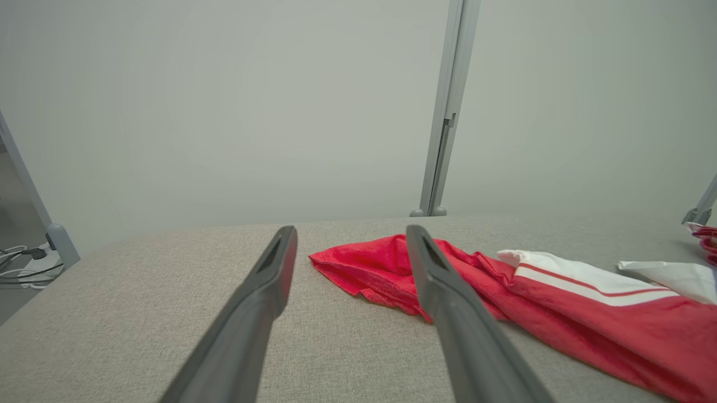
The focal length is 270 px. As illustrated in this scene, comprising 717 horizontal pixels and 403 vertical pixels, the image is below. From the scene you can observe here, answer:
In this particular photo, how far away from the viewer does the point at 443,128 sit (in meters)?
0.702

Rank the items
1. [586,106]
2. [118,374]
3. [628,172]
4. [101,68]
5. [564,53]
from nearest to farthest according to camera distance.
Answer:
[118,374] < [101,68] < [564,53] < [586,106] < [628,172]

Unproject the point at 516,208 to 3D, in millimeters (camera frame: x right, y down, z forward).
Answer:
(487, -23, 842)

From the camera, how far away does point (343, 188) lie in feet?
2.401

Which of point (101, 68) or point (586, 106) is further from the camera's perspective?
point (586, 106)

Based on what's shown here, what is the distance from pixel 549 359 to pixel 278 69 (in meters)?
0.657

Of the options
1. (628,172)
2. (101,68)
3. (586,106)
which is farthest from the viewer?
(628,172)

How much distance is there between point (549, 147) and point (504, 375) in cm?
89.7

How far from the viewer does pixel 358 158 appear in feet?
2.295

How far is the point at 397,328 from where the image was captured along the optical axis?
0.842 ft

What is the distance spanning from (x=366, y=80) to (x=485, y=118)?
326 millimetres

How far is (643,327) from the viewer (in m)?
0.218

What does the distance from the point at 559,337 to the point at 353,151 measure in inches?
22.16

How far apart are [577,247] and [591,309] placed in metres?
0.219

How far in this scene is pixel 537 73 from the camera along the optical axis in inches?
26.02

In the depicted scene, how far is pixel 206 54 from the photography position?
0.551 metres

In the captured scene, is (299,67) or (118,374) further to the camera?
(299,67)

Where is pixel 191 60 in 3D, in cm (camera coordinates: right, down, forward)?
(-34.5, -32.2, 55.1)

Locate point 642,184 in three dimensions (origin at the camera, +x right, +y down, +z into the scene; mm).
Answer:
(931, -103, 856)

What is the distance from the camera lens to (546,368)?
0.225m

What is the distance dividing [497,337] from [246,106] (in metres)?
0.672

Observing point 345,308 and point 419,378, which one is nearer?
point 419,378

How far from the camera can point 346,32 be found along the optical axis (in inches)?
22.40
